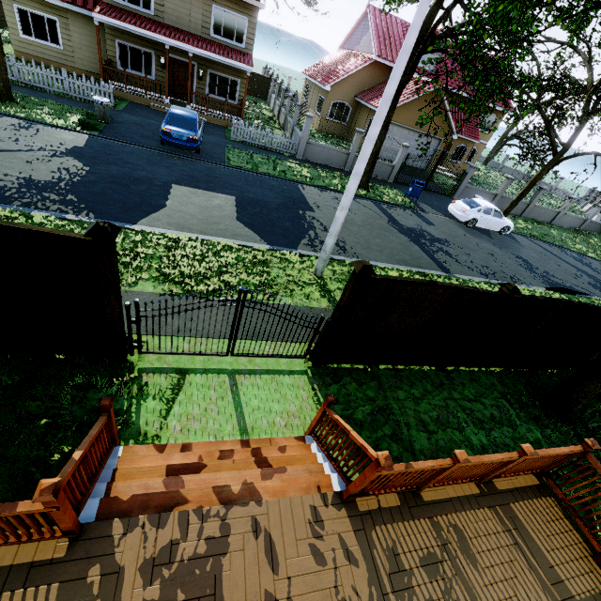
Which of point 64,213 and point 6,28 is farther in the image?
point 6,28

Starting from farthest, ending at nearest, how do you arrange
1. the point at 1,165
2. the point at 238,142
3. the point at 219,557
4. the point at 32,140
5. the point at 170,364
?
the point at 238,142 → the point at 32,140 → the point at 1,165 → the point at 170,364 → the point at 219,557

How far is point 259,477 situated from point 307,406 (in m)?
1.85

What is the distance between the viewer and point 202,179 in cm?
1243

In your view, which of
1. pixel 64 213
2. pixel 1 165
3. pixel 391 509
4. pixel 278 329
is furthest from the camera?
pixel 1 165

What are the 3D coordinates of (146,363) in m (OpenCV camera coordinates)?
(-2.73, 1.13, 5.34)

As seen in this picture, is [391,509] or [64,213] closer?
[391,509]

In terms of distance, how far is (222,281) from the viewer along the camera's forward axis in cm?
774

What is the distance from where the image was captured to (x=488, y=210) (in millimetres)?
18297

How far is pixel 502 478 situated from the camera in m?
4.64

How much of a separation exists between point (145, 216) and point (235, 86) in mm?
15334

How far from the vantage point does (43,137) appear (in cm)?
1122

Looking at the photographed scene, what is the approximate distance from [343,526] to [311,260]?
752 centimetres

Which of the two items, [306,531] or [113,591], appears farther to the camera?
[306,531]

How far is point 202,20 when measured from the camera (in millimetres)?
17141

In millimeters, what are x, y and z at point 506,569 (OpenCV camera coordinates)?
(2533, 3307, 3693)

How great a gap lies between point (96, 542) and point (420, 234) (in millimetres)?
15525

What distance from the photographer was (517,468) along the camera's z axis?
173 inches

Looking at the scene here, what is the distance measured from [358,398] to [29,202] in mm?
9860

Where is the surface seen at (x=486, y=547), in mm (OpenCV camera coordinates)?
(2369, 3144, 3818)

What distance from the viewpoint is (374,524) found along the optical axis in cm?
365

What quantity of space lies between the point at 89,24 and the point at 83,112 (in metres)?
7.62

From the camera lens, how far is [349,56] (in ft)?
91.7
